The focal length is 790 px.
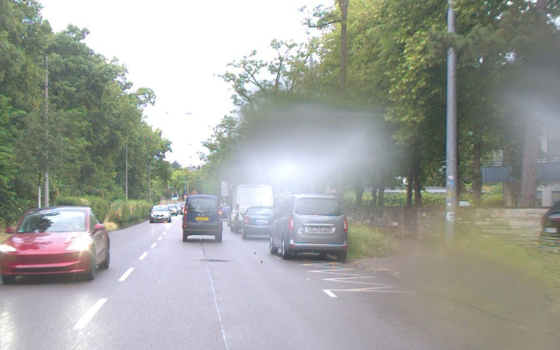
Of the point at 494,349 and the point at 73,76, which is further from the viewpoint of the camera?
the point at 73,76

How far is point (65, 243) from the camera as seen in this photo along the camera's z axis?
15450 mm

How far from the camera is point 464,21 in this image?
26869 mm

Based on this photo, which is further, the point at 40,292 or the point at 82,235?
the point at 82,235

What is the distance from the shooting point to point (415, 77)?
2638 centimetres

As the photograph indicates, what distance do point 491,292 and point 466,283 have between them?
1.11 metres

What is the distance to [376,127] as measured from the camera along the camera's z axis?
34.5m

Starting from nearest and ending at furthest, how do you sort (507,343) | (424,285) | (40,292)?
1. (507,343)
2. (40,292)
3. (424,285)

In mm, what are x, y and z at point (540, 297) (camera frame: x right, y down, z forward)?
(3724, 1688, 11636)

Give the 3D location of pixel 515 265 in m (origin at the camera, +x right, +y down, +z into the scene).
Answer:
(3.82, 1.40, 13.21)

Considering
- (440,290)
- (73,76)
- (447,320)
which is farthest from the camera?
(73,76)

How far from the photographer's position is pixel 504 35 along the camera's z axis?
2275 centimetres

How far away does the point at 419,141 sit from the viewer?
93.3ft

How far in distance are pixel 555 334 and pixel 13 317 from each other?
6.90m

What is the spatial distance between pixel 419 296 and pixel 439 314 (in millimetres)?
2148

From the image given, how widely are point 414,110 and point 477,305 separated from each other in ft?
48.4

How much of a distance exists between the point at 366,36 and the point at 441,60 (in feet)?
33.6

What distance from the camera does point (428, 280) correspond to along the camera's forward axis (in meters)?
16.6

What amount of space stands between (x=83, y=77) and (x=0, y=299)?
54.6 meters

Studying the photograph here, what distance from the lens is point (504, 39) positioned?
2037 cm

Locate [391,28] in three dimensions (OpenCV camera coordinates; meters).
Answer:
(4.09, -5.17, 29.89)

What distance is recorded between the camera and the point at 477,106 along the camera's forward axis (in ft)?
86.1

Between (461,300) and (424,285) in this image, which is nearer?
(461,300)
